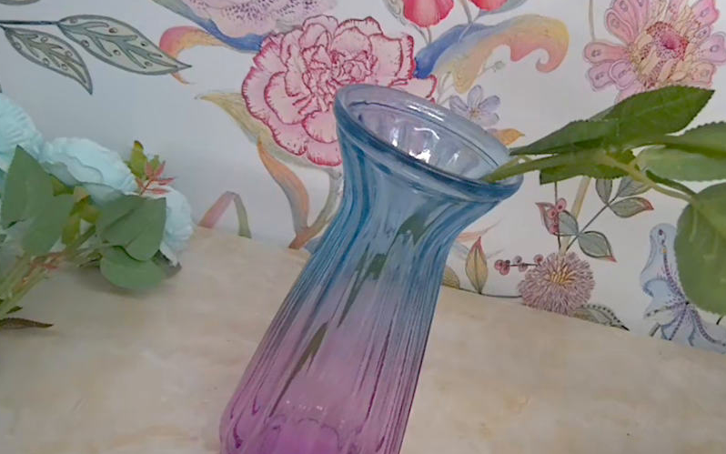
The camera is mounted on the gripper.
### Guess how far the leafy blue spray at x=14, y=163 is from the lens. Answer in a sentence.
Seen from the camera, the leafy blue spray at x=14, y=163 lies at a depth of 42.2 centimeters.

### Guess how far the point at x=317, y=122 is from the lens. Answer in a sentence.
Seen from the camera, the point at x=317, y=122 lies at a depth of 55.1 centimeters.

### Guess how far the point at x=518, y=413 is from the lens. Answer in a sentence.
Seen from the camera, the point at x=518, y=413 lies at a depth of 49.9 centimeters.

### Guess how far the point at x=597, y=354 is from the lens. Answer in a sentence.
Seen from the camera, the point at x=597, y=354 lies at a depth of 61.2 centimeters.

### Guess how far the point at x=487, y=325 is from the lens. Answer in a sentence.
Seen from the camera, the point at x=487, y=325 lies at a depth of 59.6 centimeters.

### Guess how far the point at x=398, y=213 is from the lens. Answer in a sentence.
Seen from the camera, the point at x=398, y=213 lies at a depth of 28.0 centimeters.

